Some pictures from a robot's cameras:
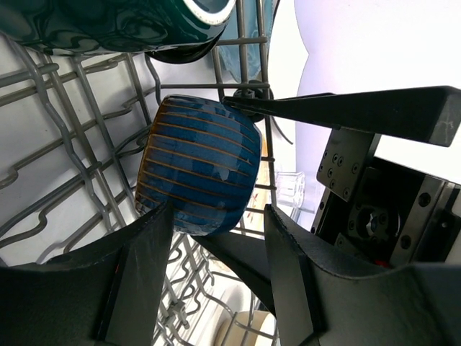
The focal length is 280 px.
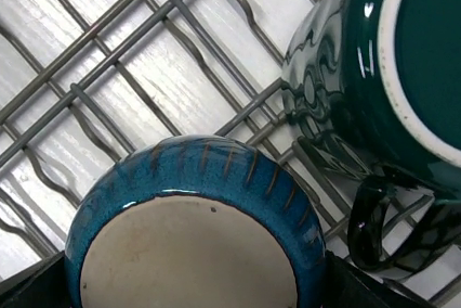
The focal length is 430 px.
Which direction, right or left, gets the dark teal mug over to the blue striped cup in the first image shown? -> Right.
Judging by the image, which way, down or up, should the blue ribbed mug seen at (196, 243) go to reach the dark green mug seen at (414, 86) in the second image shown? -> Up.
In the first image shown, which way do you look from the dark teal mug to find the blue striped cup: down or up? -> Down.
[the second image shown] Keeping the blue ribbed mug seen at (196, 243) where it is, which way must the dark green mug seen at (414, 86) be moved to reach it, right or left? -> Left.
